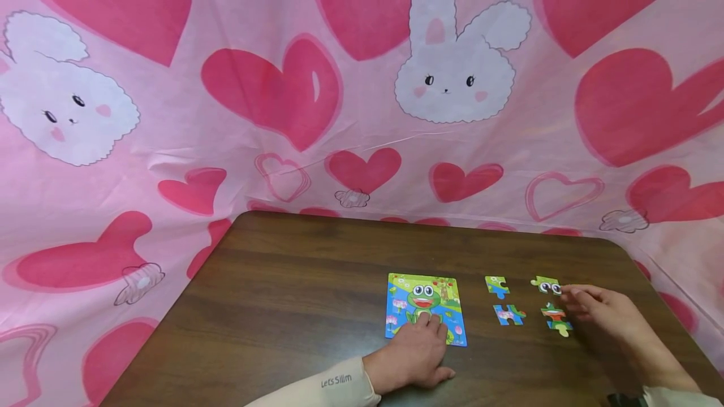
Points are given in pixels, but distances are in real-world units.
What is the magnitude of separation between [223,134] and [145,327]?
0.424 meters

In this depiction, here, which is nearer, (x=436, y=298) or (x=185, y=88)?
(x=185, y=88)

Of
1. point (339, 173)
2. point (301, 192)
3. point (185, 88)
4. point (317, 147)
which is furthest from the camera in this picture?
point (301, 192)

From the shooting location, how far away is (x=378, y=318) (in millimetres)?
520

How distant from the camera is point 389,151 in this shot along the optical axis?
0.522 m

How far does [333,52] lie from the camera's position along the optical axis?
0.384 meters

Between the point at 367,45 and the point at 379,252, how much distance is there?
1.542ft

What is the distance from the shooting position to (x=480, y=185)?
580mm

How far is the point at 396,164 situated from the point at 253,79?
309 millimetres

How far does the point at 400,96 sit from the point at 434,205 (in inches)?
12.51

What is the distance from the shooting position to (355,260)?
24.60 inches

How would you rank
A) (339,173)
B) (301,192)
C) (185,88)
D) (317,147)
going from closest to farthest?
(185,88), (317,147), (339,173), (301,192)

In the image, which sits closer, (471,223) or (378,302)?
(378,302)

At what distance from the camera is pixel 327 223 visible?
2.397 feet

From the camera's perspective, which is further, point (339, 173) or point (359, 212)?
point (359, 212)

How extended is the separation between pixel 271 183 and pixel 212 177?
0.422 ft

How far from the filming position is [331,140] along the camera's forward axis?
501 mm

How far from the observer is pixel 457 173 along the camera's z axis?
0.551 m

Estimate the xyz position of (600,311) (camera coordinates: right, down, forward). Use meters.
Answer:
(0.380, 0.195, 0.421)

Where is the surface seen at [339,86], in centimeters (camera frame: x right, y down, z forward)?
(-3.7, -20.7, 41.9)

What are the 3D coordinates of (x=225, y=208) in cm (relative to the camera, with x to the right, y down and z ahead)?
(-33.6, 1.8, 64.3)

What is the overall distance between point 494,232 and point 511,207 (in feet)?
0.311

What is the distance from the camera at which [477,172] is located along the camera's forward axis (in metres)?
0.548
